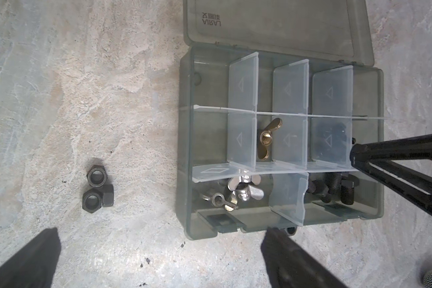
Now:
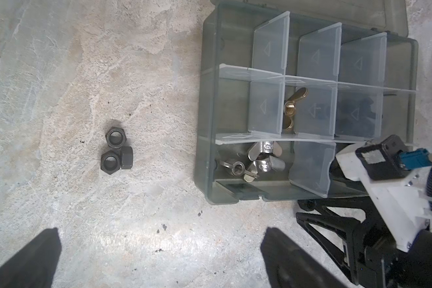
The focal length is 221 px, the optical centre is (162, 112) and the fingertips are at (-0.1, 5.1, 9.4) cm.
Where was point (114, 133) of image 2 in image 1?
[95, 172]
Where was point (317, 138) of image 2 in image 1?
[292, 167]
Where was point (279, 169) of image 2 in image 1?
[258, 197]
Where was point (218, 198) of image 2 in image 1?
[197, 234]
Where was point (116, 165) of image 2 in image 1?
[98, 203]
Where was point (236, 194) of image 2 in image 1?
[215, 228]
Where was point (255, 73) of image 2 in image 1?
[227, 110]
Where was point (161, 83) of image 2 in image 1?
[141, 120]
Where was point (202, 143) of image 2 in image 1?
[181, 177]
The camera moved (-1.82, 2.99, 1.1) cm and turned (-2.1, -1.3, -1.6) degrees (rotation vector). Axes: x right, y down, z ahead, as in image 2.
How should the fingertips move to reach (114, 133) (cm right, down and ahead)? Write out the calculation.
Match in image 1: (95, 172)
Lens distortion: small, but non-square pixels can throw off triangulation
Depth ≈ 24.4 cm
Right of the camera ≈ -5.2 cm
Down from the camera ≈ 2.2 cm
Offset = (right, down, depth) - fingertips = (-5.2, 2.2, 24.4) - (-0.1, 5.1, 9.4) = (-5.1, -2.9, 15.0) cm
Between the fingers? no
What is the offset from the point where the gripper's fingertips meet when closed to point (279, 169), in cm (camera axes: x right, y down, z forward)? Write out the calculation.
Match in image 1: (258, 197)
Lens distortion: small, but non-square pixels can throw off triangulation
Depth ≈ 28.8 cm
Right of the camera ≈ 15.3 cm
Down from the camera ≈ 7.0 cm
Offset = (right, down, depth) - fingertips = (15.3, 7.0, 28.8) - (-0.1, 5.1, 9.4) = (15.4, 1.9, 19.4) cm
Between the fingers? no
